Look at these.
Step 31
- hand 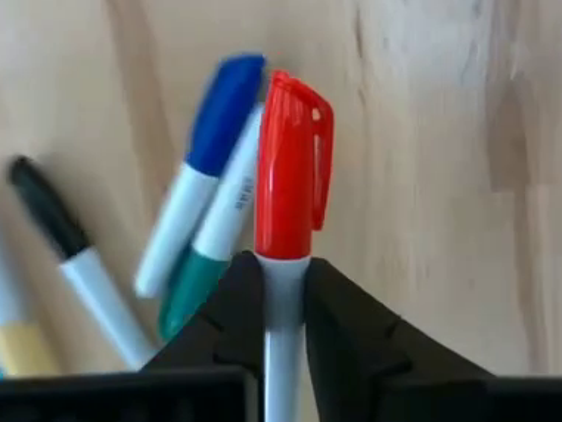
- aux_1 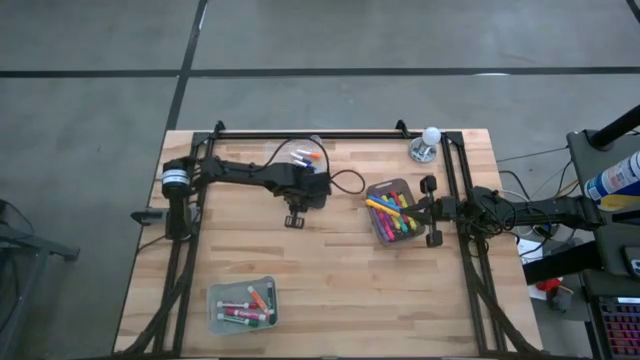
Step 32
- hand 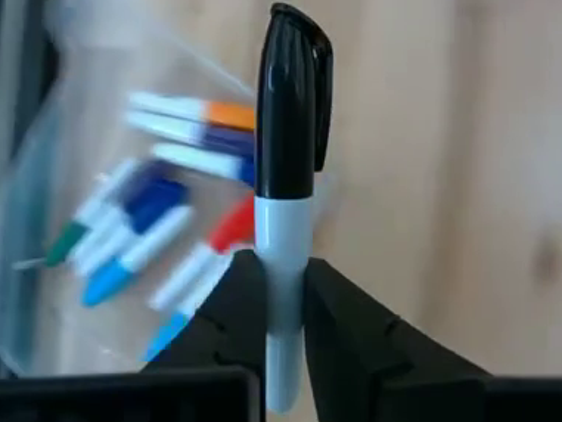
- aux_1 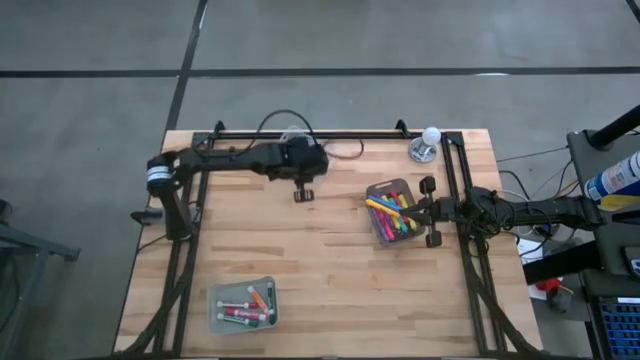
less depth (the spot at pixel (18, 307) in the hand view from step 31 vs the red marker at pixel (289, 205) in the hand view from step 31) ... the red marker at pixel (289, 205) in the hand view from step 31
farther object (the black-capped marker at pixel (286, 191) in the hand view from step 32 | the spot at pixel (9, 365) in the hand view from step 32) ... the spot at pixel (9, 365) in the hand view from step 32
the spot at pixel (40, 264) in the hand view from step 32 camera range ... 287mm
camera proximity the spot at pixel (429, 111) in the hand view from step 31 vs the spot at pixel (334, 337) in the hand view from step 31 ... the spot at pixel (334, 337) in the hand view from step 31
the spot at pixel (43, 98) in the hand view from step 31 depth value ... 146mm
